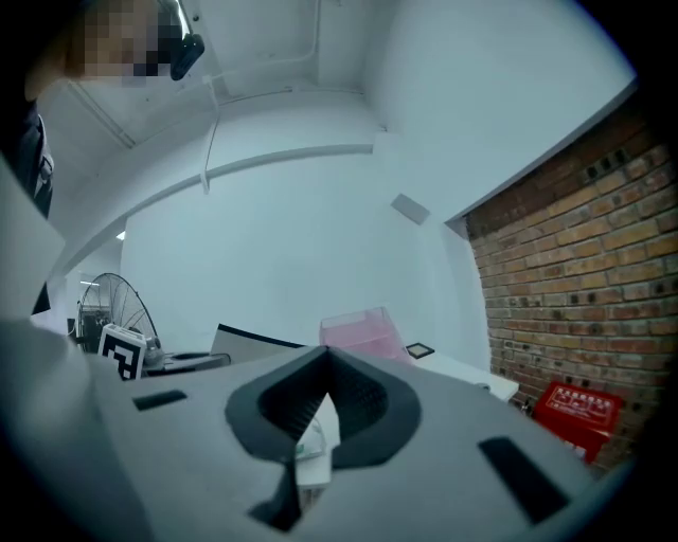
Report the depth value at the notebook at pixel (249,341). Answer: 22.7 cm
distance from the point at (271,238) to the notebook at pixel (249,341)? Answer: 71.8 cm
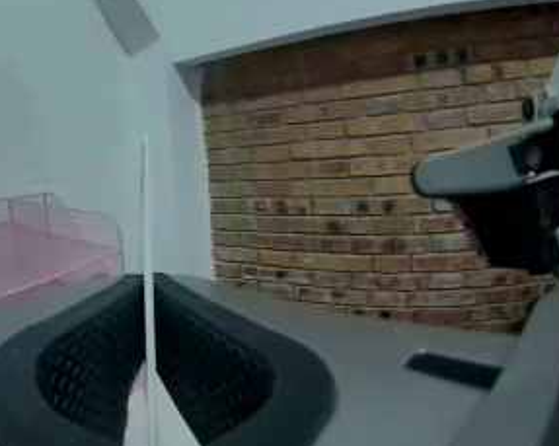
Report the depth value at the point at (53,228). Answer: 37.1 cm
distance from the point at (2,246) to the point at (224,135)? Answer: 76.4 cm
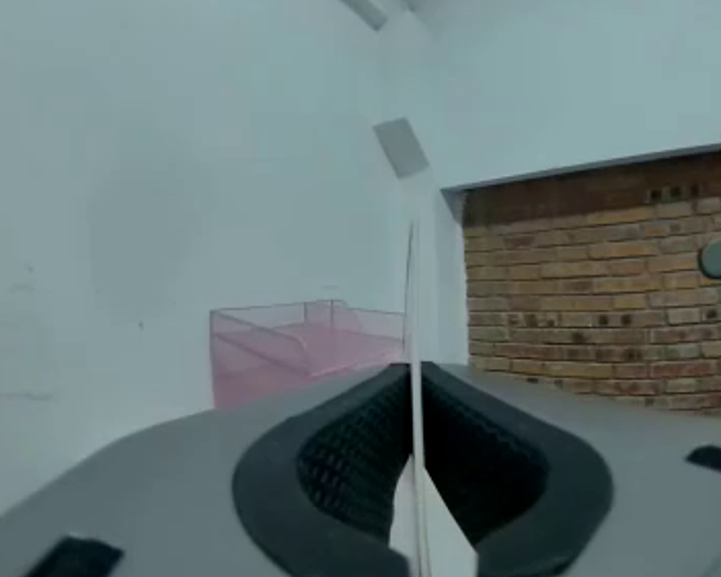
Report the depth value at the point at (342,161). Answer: 88.8 cm
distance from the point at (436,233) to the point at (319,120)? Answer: 54.1 cm
